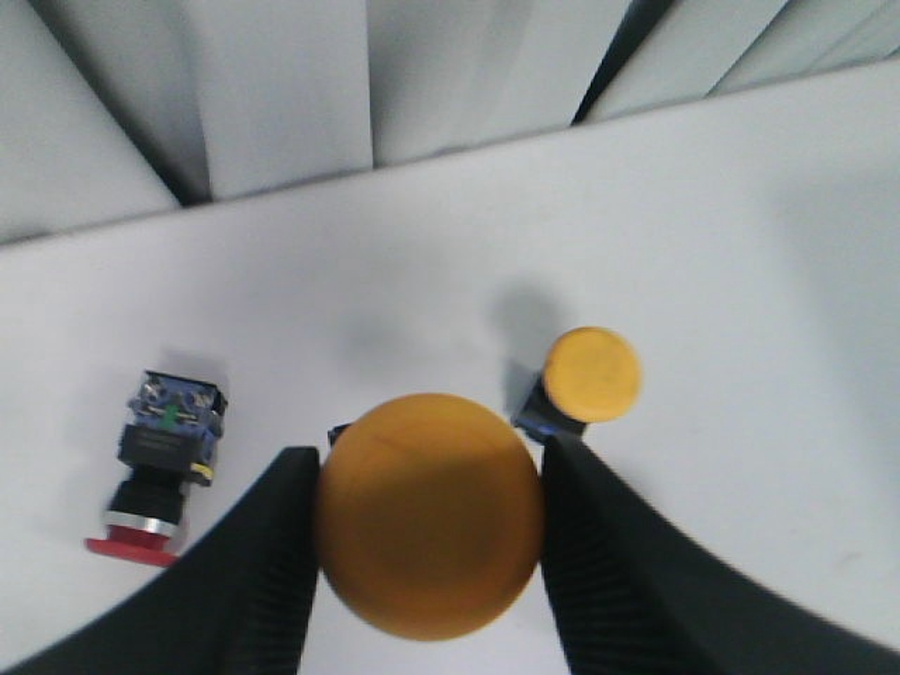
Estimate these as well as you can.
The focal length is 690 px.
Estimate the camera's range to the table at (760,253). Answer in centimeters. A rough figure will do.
39 centimeters.

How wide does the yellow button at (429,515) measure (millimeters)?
35 millimeters.

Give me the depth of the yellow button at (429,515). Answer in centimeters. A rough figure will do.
10 centimeters.

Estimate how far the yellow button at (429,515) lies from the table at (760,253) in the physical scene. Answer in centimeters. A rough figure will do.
34 centimeters.

